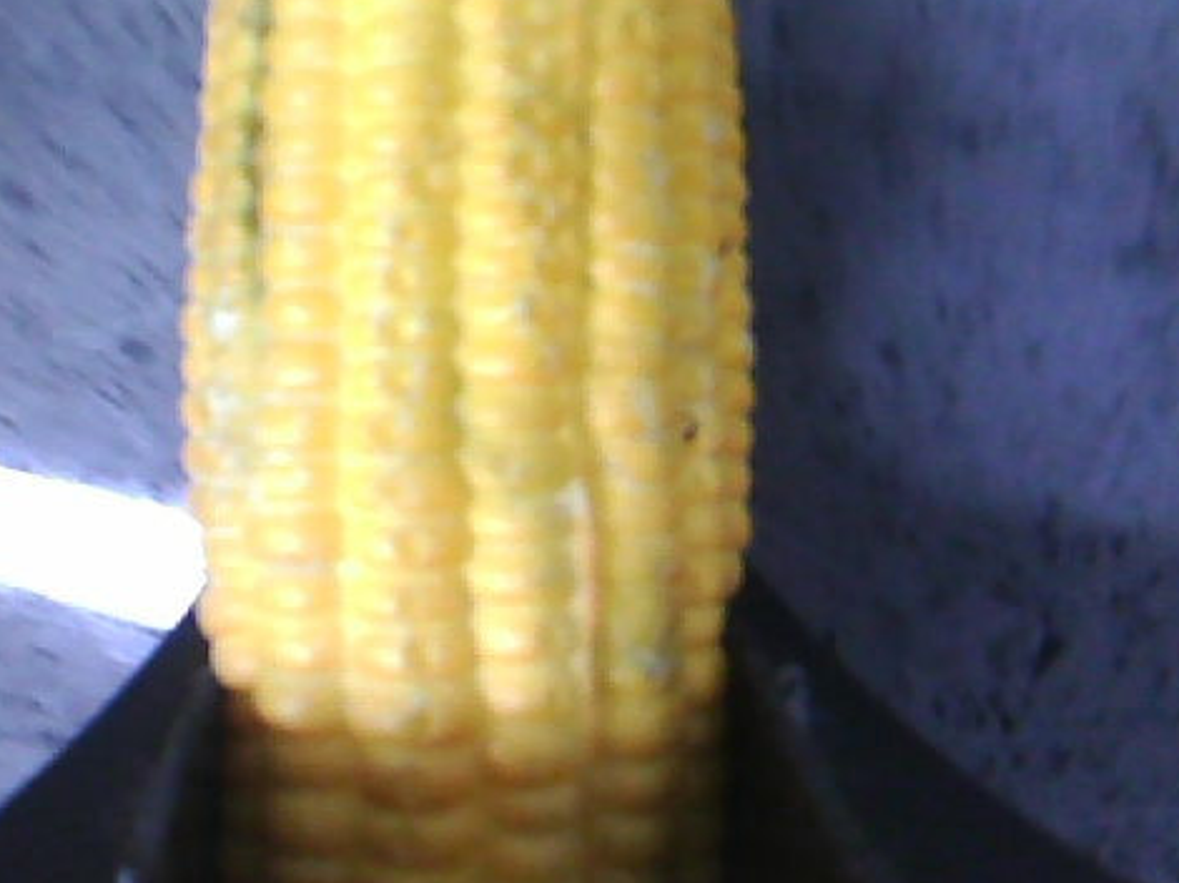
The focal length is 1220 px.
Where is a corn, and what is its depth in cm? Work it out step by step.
Pixel: (470, 314)
Endpoints: (186, 346), (748, 346)
Size in pixels = 748 - 186 = 562 px
True size ~ 4.4 cm
Depth = focal length * true size / size in pixels = 1220 * 4.4 / 562 = 9.6 cm
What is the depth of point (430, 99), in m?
0.088
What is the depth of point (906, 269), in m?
0.143
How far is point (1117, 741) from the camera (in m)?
0.138
